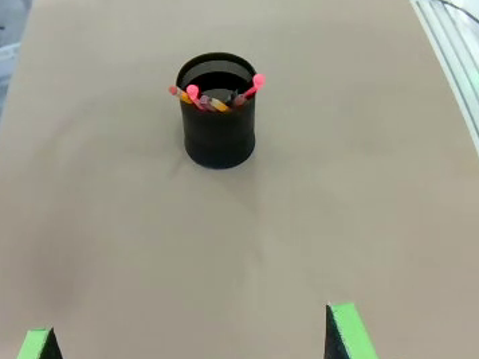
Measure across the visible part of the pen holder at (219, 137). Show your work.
Physical size ~ 12.3 cm
Edge pixels: (214, 54), (220, 168)
Size in pixels = sqrt((220 - 214)**2 + (168 - 54)**2) = 114 px
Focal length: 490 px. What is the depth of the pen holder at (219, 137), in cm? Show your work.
Distance from the camera = focal length * physical size / size in pixels = 490 * 12.3 / 114 = 52.9 cm
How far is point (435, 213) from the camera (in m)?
0.49
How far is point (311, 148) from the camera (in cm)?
54.3
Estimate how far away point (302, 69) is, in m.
0.61
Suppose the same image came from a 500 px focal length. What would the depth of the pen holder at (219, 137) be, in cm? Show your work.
Distance from the camera = focal length * physical size / size in pixels = 500 * 12.3 / 114 = 53.9 cm
